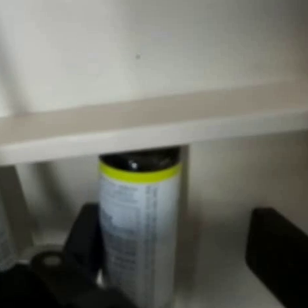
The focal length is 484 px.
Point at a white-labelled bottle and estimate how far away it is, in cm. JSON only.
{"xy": [140, 227], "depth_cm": 13.2}
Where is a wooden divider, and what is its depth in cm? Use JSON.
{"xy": [88, 124], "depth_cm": 12.6}
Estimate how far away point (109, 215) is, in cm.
13.3
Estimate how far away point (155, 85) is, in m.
0.14
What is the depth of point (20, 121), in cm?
13.9
